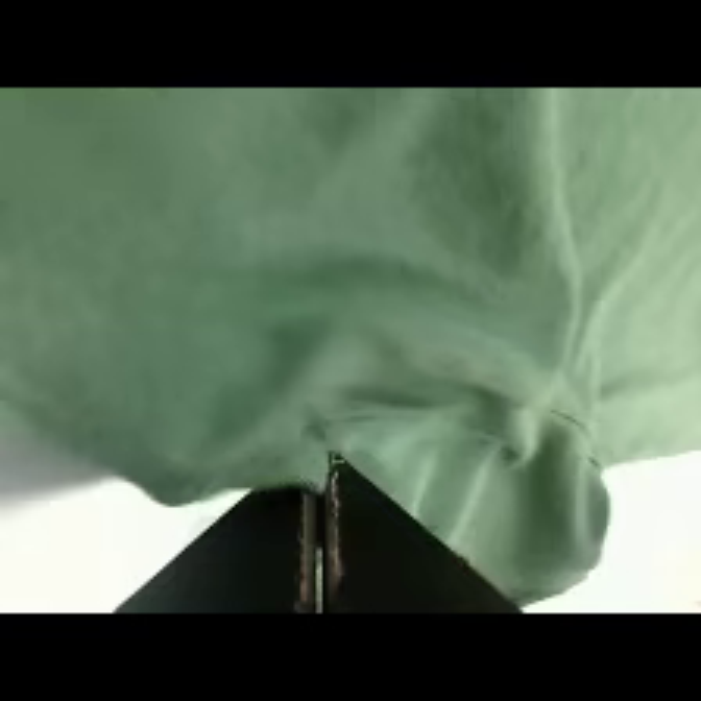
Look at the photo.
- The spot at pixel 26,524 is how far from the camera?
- about 13.7 cm
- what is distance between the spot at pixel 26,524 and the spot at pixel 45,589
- about 2.0 cm
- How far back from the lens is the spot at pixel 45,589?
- about 15.0 cm
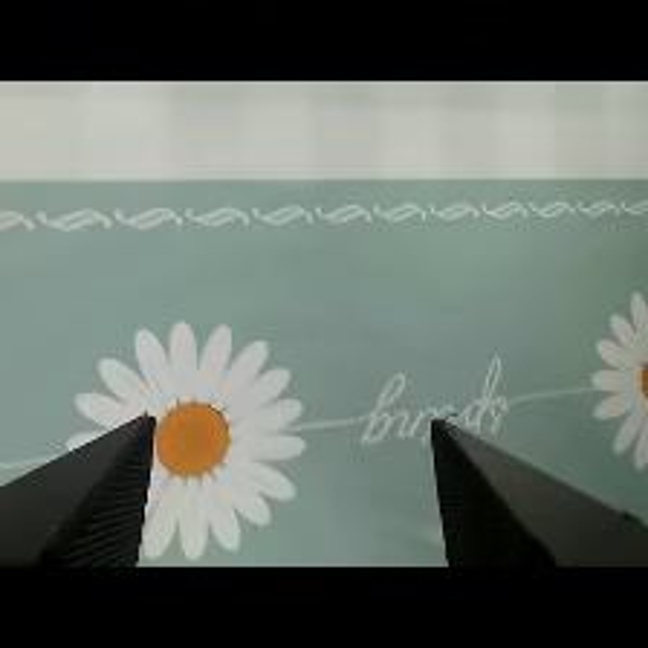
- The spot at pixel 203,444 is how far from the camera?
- about 34.9 cm
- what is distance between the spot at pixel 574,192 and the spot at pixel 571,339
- about 9.1 cm
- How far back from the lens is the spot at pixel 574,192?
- about 43.0 cm
